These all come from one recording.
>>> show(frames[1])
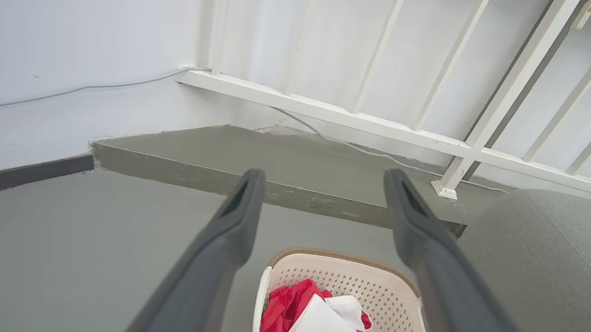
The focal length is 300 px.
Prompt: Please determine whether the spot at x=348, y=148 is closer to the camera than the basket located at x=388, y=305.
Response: No

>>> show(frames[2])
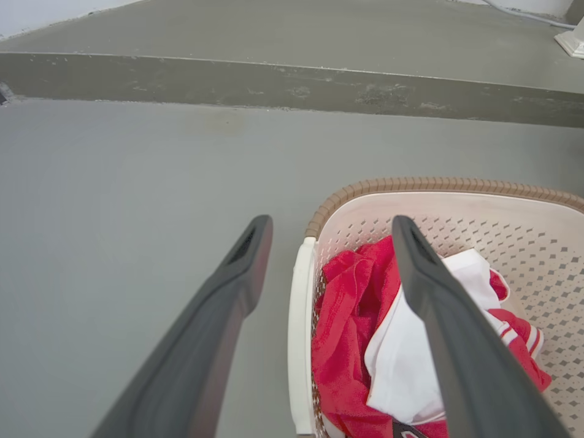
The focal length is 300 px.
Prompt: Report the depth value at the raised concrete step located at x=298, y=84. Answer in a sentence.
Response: The estimated depth of the raised concrete step located at x=298, y=84 from the camera is 421 mm.

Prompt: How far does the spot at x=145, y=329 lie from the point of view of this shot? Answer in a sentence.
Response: In this image, the depth of the spot at x=145, y=329 is roughly 295 mm.

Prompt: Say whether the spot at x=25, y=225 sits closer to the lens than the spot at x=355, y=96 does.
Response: Yes

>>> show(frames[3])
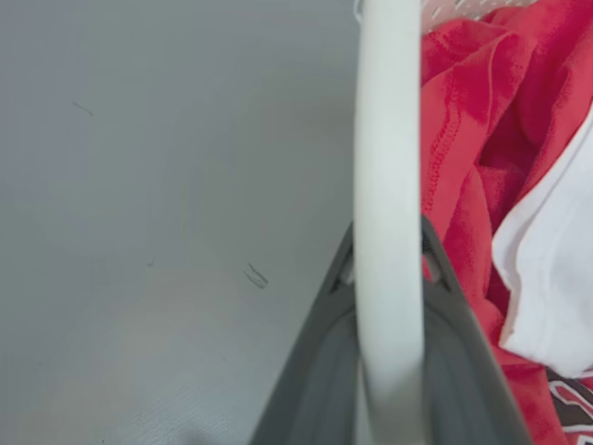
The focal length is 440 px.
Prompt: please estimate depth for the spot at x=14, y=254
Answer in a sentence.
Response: In this image, the depth of the spot at x=14, y=254 is roughly 357 mm.

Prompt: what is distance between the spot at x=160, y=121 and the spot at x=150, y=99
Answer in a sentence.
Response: The straight-line distance between the spot at x=160, y=121 and the spot at x=150, y=99 is 20 mm.

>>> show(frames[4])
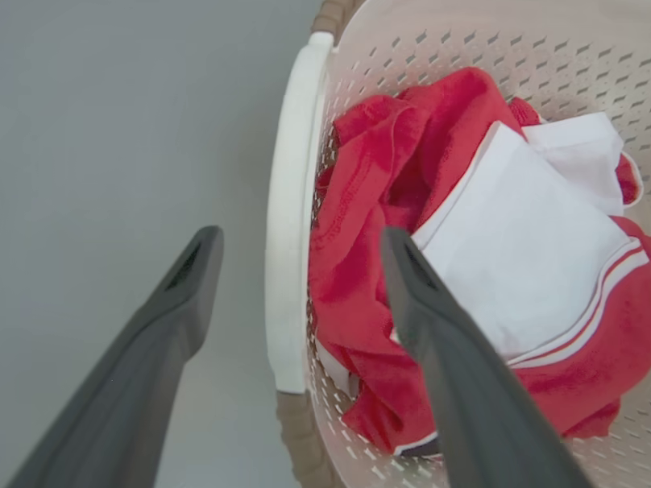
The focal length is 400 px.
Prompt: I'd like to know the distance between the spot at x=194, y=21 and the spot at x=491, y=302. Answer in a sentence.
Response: The 3D distance between the spot at x=194, y=21 and the spot at x=491, y=302 comes to 239 mm.

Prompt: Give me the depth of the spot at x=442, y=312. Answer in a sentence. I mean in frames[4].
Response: Relative to the camera, the spot at x=442, y=312 sits at a depth of 71 mm.

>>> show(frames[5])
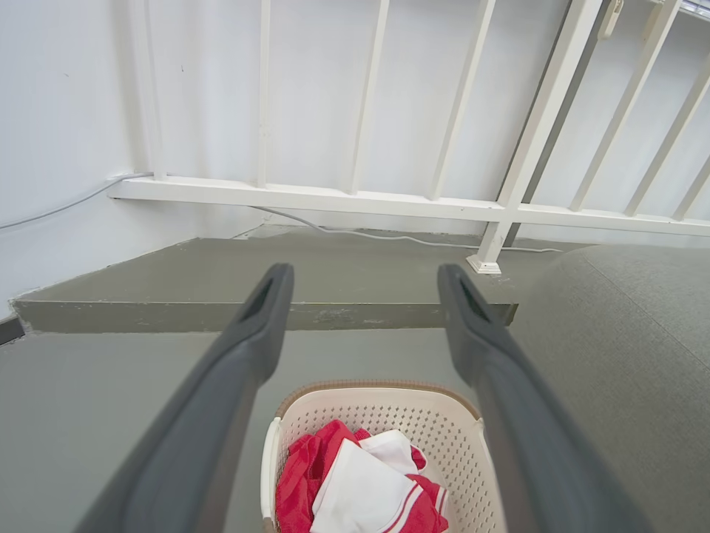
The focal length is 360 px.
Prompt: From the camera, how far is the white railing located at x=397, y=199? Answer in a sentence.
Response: The image puts the white railing located at x=397, y=199 at a depth of 764 mm.

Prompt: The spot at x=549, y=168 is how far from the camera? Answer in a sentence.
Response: The camera is separated from the spot at x=549, y=168 by 991 mm.

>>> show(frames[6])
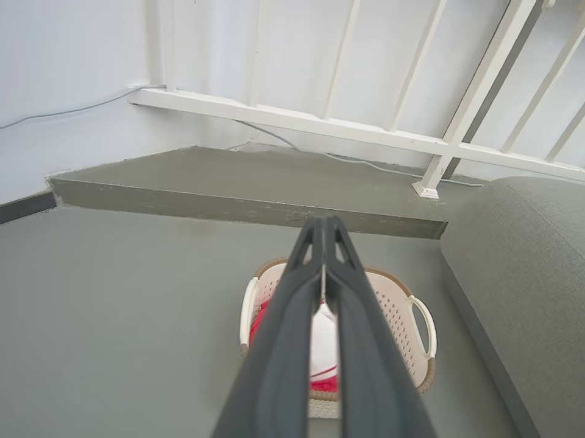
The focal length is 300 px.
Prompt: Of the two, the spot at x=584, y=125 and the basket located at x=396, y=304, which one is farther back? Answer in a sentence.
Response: When the spot at x=584, y=125 and the basket located at x=396, y=304 are compared by camera distance, the farther is the spot at x=584, y=125.

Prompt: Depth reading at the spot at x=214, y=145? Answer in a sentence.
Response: From the lens, the spot at x=214, y=145 is about 923 mm away.

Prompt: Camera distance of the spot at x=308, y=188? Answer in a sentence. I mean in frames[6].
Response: The distance between the lens and the spot at x=308, y=188 is 807 mm.

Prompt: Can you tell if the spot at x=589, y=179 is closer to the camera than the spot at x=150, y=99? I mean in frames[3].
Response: Yes

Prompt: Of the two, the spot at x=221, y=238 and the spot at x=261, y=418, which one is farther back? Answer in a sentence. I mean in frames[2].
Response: When the spot at x=221, y=238 and the spot at x=261, y=418 are compared by camera distance, the farther is the spot at x=221, y=238.

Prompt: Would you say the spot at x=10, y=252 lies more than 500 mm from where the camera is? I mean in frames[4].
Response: No

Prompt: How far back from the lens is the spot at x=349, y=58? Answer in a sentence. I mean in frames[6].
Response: In camera coordinates, the spot at x=349, y=58 has a depth of 774 mm.

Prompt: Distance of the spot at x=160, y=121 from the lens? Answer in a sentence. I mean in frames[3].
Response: From the lens, the spot at x=160, y=121 is about 370 mm away.

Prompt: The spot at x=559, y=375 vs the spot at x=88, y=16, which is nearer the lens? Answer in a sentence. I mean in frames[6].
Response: Of the spot at x=559, y=375 and the spot at x=88, y=16, nearest the camera position is the spot at x=559, y=375.

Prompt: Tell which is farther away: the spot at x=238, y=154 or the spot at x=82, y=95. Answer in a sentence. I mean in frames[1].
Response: As for the spot at x=238, y=154 and the spot at x=82, y=95, the farther away is the spot at x=238, y=154.

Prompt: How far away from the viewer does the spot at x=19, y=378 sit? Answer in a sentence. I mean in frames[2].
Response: The image puts the spot at x=19, y=378 at a depth of 272 mm.

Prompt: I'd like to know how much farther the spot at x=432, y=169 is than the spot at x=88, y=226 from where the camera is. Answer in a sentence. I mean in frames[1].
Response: Along the optical axis, the spot at x=432, y=169 lies beyond the spot at x=88, y=226 by 435 mm.

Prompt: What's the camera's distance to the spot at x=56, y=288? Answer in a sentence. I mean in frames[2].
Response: From where the picture was taken, the spot at x=56, y=288 is about 313 mm away.

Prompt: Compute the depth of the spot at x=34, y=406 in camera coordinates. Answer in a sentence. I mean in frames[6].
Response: The distance from the camera to the spot at x=34, y=406 is 402 mm.

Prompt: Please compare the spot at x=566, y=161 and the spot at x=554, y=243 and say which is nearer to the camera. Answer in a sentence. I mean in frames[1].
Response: Between the spot at x=566, y=161 and the spot at x=554, y=243, the lens is nearest to the spot at x=554, y=243.

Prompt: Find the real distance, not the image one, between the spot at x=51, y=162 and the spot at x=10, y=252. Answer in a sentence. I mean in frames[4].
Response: The real-world distance between the spot at x=51, y=162 and the spot at x=10, y=252 is approximately 57 mm.

